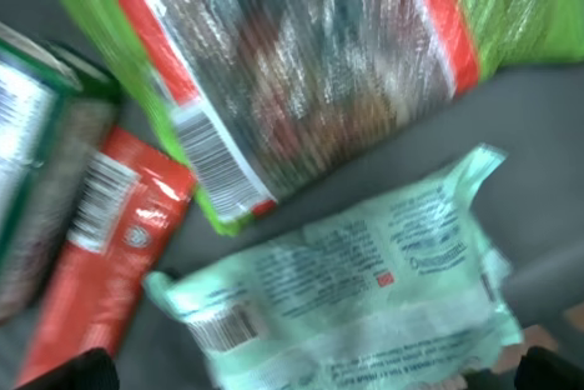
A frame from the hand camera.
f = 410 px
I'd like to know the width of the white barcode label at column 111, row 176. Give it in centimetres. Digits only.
1.5
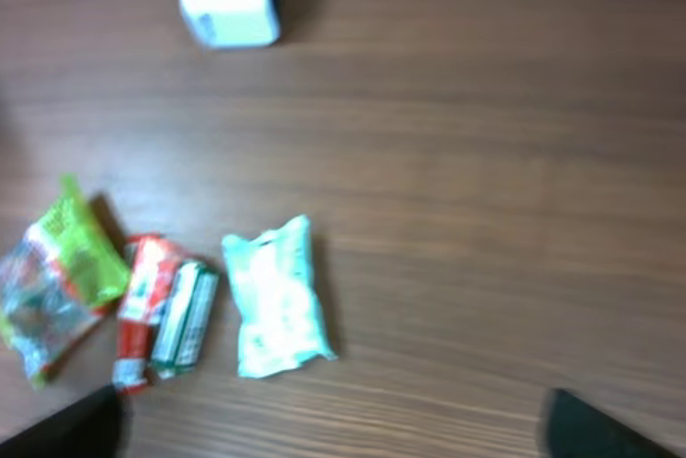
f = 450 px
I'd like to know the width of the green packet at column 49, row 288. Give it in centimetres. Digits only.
14.5
